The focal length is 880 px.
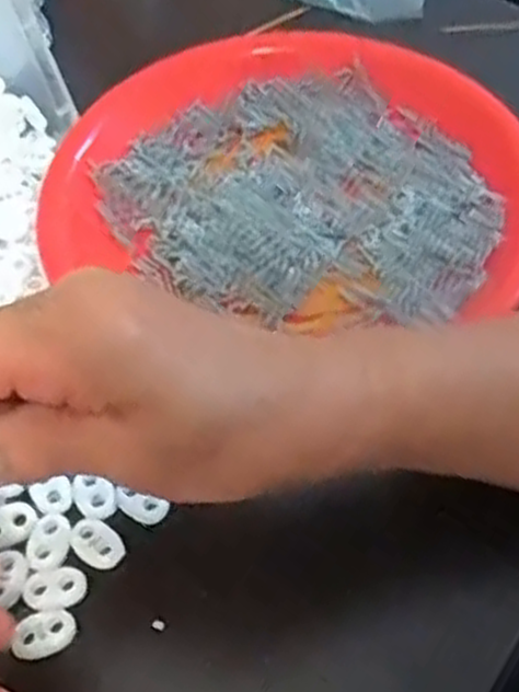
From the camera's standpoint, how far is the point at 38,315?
250 millimetres

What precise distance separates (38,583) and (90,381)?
0.123 metres

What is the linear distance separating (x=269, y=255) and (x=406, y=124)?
0.383ft

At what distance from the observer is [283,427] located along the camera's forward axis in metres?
0.250

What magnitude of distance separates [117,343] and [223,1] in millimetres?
441

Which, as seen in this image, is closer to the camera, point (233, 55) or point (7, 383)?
point (7, 383)

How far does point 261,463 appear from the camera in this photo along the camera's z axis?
9.96 inches

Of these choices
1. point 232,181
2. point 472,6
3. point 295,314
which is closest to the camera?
point 295,314

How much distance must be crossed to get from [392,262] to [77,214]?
15.1cm

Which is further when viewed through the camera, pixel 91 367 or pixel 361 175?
pixel 361 175

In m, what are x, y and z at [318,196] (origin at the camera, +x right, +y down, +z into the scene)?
(0.029, -0.073, 0.432)

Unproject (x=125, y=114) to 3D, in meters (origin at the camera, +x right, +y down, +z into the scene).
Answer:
(-0.068, -0.117, 0.456)

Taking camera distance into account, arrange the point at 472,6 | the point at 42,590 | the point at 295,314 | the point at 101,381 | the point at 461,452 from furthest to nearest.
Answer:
the point at 472,6 > the point at 295,314 > the point at 42,590 > the point at 461,452 > the point at 101,381

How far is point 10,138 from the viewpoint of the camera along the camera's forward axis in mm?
443

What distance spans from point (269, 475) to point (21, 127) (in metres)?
0.270

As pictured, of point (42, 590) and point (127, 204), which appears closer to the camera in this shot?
point (42, 590)

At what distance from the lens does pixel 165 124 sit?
46.6 cm

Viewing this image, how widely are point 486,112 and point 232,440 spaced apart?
261mm

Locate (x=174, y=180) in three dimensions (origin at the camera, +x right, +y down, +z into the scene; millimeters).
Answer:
(-42, -83, 447)

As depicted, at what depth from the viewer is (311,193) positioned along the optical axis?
0.433m

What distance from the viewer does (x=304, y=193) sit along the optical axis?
0.432m

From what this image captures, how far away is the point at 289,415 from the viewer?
0.251 metres

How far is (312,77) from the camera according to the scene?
18.72 inches
